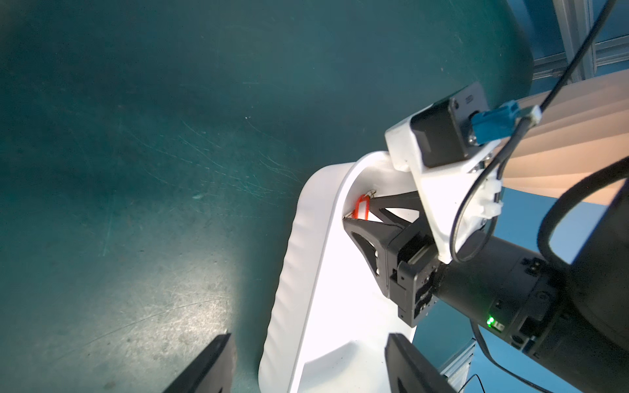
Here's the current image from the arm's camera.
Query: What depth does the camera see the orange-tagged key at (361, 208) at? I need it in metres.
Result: 0.235 metres.
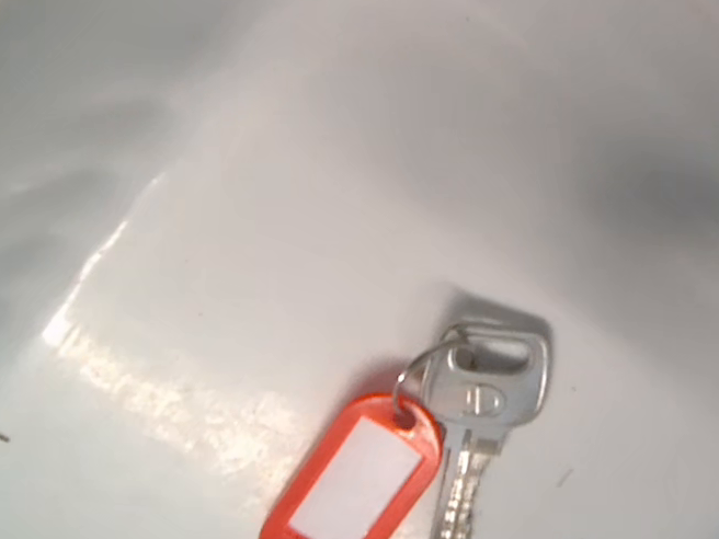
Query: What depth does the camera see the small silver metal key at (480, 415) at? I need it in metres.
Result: 0.146 metres.
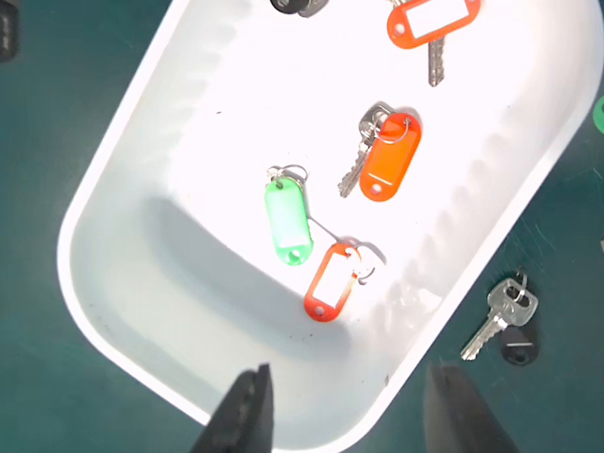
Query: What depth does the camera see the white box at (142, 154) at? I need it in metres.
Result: 0.230 metres.
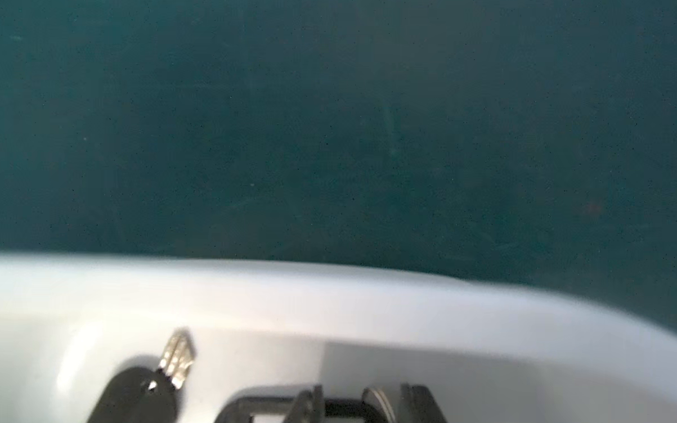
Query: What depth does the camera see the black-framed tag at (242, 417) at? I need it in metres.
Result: 0.101 metres.
